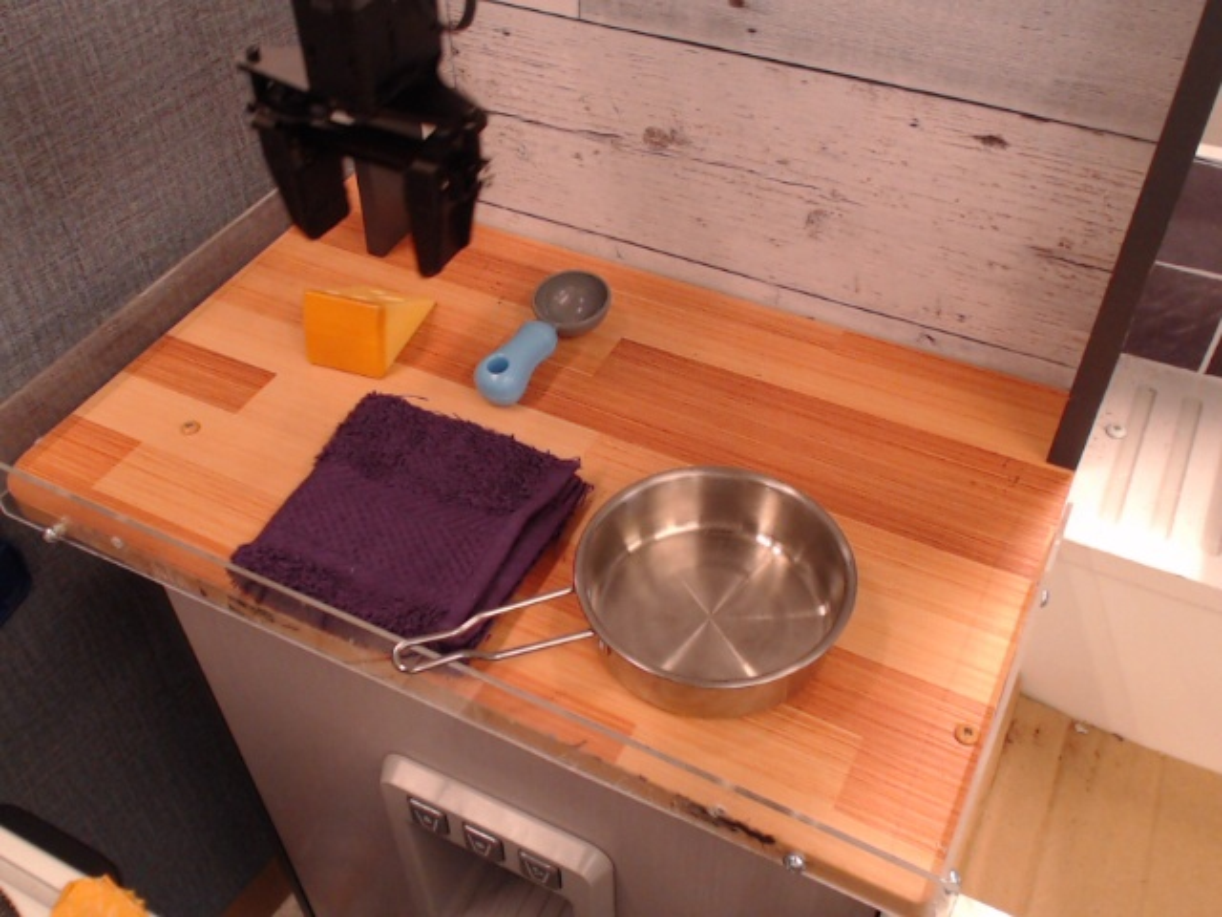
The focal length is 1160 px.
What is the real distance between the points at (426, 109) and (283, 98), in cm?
6.5
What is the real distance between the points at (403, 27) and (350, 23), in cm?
2.6
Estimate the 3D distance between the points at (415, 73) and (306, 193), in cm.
6.7
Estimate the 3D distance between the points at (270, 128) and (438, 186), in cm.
7.2
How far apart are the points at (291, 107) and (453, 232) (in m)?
0.073
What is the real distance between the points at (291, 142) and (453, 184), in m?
0.067
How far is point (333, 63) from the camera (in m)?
0.391
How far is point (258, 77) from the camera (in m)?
0.419
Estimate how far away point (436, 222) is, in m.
0.413
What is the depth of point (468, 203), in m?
0.433
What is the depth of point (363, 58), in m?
0.385
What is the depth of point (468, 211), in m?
0.435
